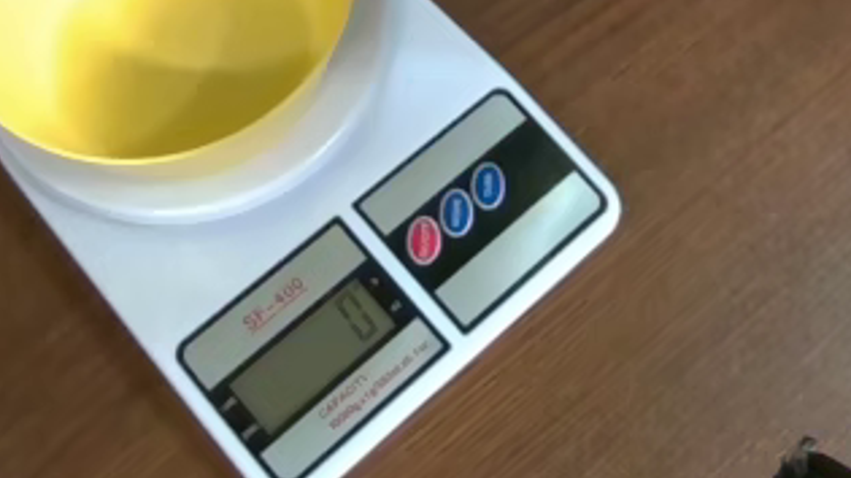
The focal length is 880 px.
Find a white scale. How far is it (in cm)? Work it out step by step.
Pixel: (312, 276)
Opposite edges: (129, 328), (476, 44)
Apparent size = √((476 − 129)² + (328 − 44)²) = 448 px
Actual size ≈ 15.1 cm
Distance from the camera = focal length × actual size ÷ apparent size = 880 × 15.1 ÷ 448 = 29.7 cm
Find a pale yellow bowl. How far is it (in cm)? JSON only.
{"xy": [144, 4], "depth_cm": 29.7}
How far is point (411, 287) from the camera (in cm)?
28.3
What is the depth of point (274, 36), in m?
0.292
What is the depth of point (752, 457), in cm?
28.0
